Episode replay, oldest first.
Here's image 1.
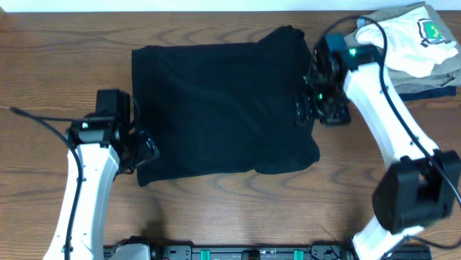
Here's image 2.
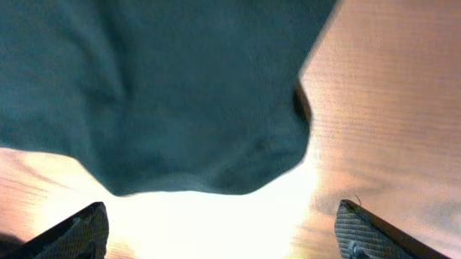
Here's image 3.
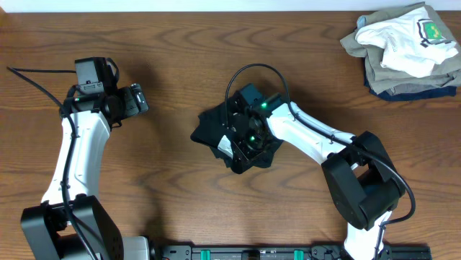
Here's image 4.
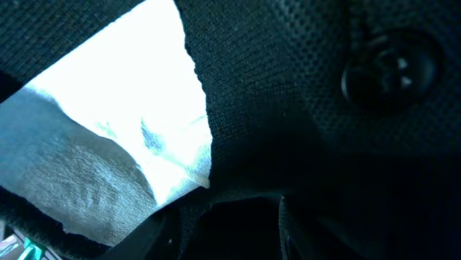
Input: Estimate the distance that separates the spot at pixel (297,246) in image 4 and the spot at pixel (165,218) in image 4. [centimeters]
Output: 4.2
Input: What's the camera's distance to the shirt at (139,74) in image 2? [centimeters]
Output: 21.3
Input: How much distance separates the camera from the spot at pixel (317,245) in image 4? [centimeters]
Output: 5.8
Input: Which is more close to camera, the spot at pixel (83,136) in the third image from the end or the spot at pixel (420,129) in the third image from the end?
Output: spot at pixel (420,129) in the third image from the end
